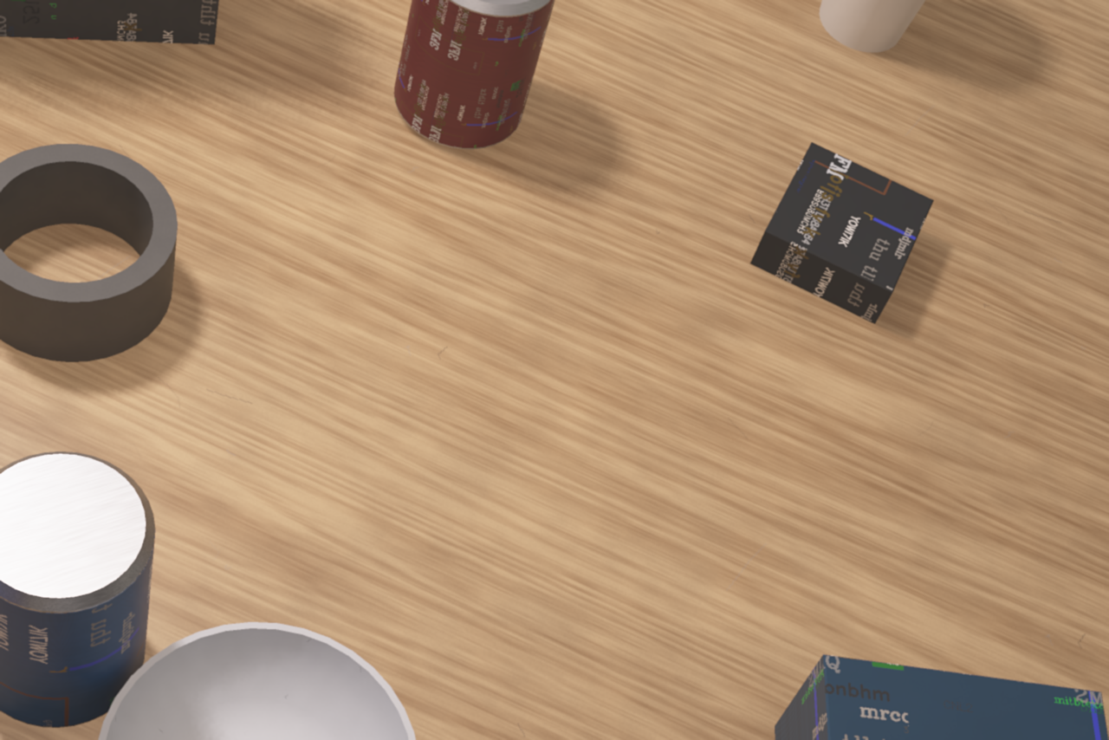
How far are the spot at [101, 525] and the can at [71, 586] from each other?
Approximately 0.03m.
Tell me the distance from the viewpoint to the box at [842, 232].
Approximately 1.06m.
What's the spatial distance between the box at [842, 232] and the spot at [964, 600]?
Approximately 0.22m.
